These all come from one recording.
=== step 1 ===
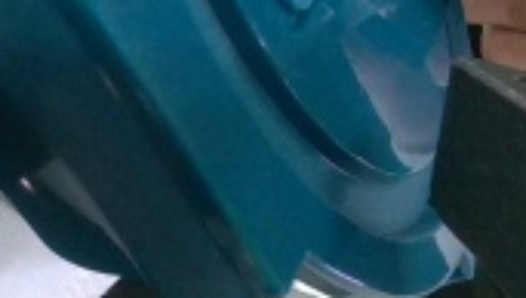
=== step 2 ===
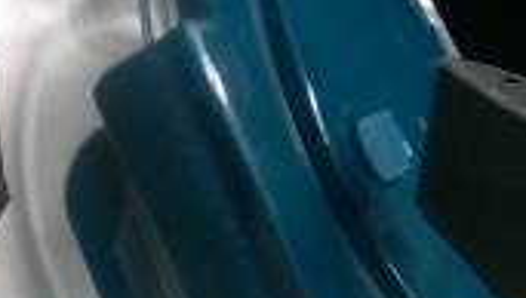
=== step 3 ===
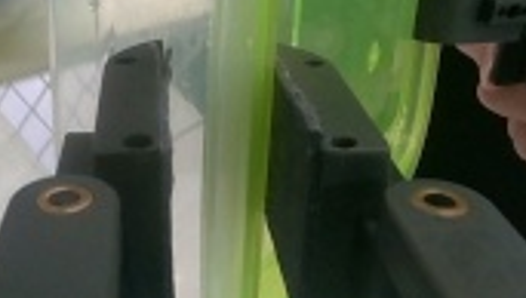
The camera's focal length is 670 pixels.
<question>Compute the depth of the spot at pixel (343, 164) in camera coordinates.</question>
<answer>Depth: 3.3 in.</answer>
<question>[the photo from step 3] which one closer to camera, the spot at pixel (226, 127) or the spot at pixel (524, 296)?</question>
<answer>The spot at pixel (524, 296), it seems.</answer>
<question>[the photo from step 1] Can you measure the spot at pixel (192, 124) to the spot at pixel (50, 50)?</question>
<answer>It comes to 0.7 in.</answer>
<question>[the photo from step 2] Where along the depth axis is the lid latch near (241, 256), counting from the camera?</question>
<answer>Maybe 3.6 in.</answer>
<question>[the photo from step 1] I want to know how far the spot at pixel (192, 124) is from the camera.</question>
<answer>3.0 in, roughly.</answer>
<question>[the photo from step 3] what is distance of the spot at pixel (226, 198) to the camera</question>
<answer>Looks like 4.2 in.</answer>
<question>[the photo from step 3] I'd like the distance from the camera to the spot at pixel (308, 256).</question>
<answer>Somewhere near 3.5 in.</answer>
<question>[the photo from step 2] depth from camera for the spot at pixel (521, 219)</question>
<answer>3.6 in from the camera.</answer>
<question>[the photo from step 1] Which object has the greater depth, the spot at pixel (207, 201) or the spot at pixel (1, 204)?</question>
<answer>The spot at pixel (1, 204) sits farther back.</answer>
